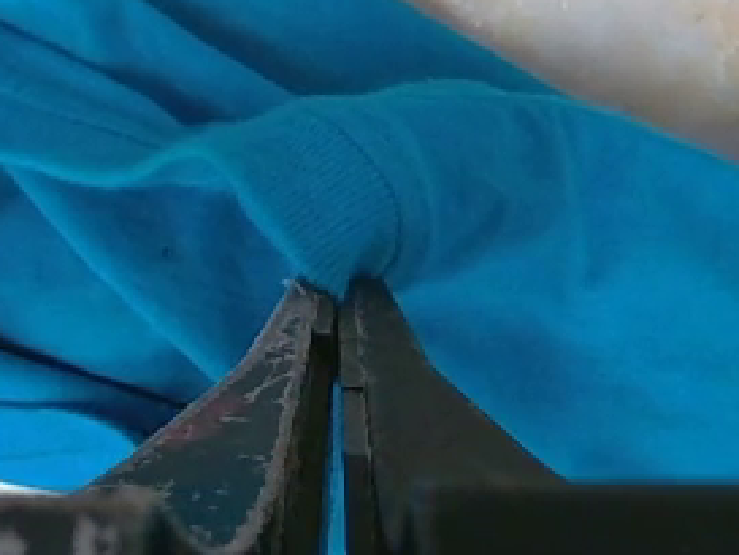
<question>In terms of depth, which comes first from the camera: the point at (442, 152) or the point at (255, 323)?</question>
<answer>Looks like the point at (442, 152).</answer>
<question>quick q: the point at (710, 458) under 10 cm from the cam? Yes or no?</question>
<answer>No.</answer>
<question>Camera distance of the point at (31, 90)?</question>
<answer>About 19.6 cm from the camera.</answer>
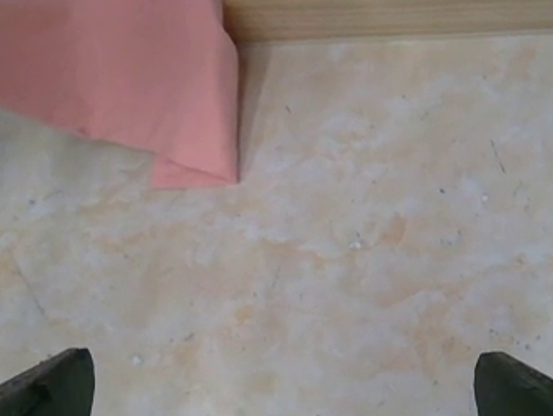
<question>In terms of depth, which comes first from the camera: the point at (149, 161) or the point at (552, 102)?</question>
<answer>Looks like the point at (552, 102).</answer>
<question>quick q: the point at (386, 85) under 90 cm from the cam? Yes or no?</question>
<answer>Yes.</answer>
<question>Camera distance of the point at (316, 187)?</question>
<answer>About 43.6 cm from the camera.</answer>
